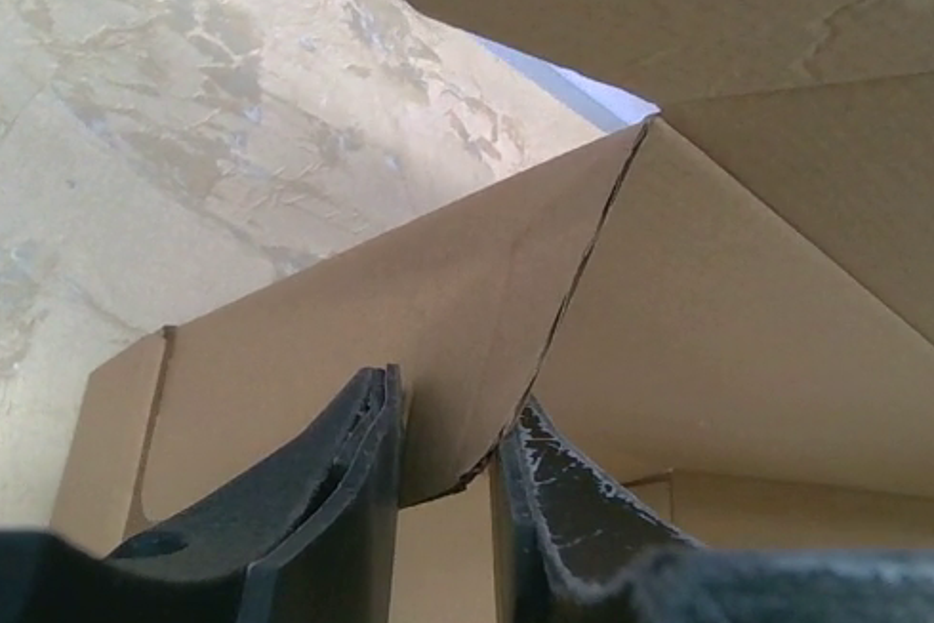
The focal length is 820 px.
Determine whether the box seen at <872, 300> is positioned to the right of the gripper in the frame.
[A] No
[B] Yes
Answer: [B]
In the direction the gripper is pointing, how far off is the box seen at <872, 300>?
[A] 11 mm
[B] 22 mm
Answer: [B]
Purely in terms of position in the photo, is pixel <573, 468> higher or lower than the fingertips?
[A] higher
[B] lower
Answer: [B]
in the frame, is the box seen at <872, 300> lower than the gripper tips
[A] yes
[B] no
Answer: [B]
